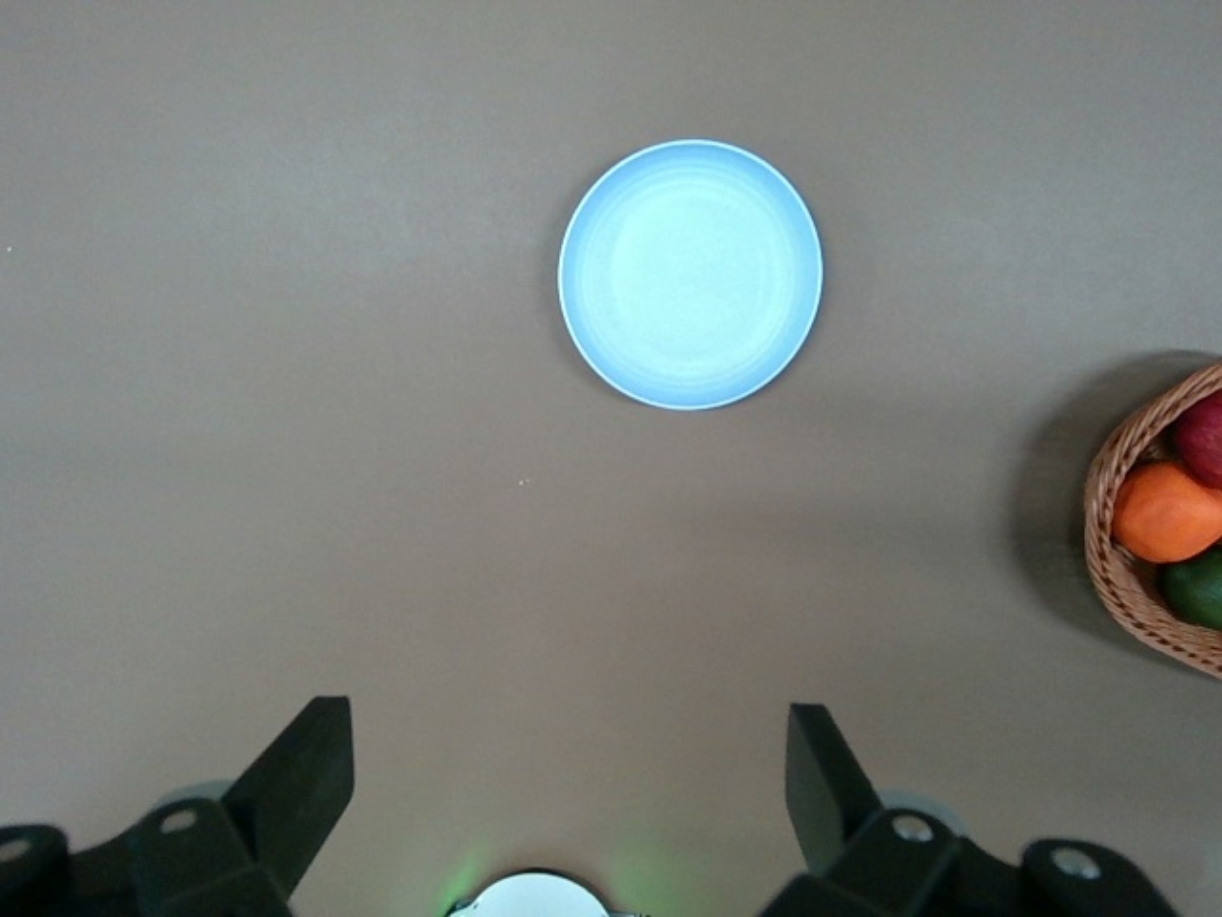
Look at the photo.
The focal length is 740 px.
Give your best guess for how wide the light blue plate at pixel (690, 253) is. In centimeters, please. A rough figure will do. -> Around 20 centimeters across.
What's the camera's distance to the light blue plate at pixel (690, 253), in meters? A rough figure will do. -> 0.57 meters, roughly.
